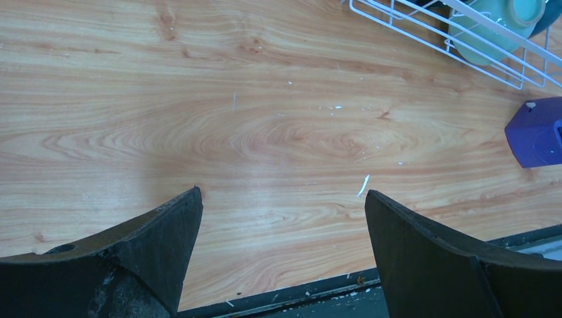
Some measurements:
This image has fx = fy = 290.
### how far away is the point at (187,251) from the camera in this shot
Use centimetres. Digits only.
12.7

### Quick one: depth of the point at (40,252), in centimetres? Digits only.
23.7

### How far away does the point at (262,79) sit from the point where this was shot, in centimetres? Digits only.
31.7

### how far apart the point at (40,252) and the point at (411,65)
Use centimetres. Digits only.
47.3

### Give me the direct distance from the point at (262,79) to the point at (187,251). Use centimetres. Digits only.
23.2

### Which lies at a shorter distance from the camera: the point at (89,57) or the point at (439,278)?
point at (439,278)

